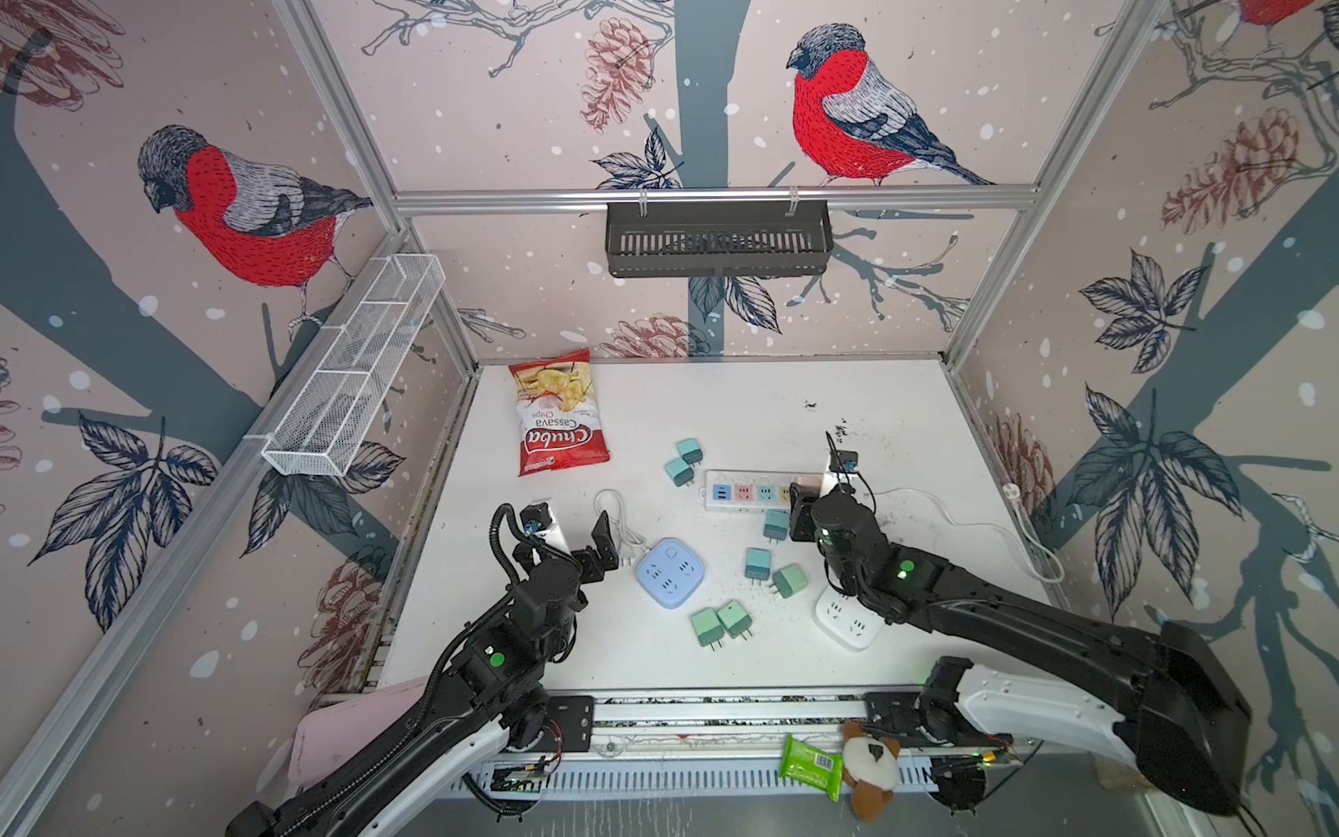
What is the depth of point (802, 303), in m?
1.171
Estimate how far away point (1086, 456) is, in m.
0.834
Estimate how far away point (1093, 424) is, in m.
0.816
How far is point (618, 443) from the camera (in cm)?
107.2
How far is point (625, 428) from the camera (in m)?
1.096
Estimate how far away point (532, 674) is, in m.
0.582
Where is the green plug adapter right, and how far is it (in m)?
(736, 622), 0.820 m
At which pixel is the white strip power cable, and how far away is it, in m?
(875, 450), 1.068 m
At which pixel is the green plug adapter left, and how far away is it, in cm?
(706, 622), 83.5 cm
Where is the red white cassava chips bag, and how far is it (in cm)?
(560, 426), 106.1 cm
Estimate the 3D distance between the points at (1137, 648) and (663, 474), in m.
0.734
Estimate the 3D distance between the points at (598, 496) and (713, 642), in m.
0.339
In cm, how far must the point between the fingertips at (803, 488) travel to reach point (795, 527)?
11.0
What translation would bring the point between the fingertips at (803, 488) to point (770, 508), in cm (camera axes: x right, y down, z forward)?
-3.1, 5.9, 13.1
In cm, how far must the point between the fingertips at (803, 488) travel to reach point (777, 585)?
18.7
